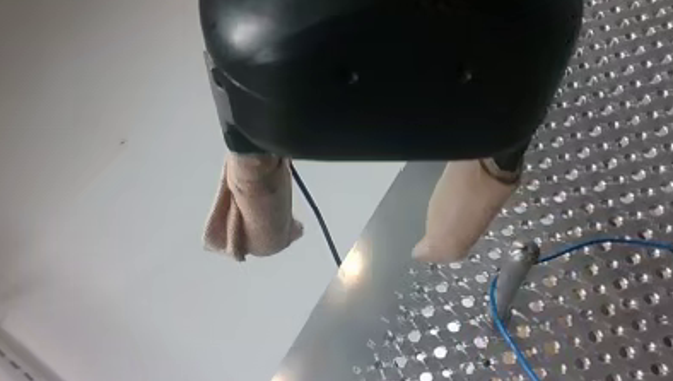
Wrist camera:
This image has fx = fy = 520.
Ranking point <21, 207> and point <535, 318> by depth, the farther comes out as point <21, 207>.
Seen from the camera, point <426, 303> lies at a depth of 0.37m.
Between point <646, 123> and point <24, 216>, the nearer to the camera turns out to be point <646, 123>.
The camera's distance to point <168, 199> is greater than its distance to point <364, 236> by 0.86m.
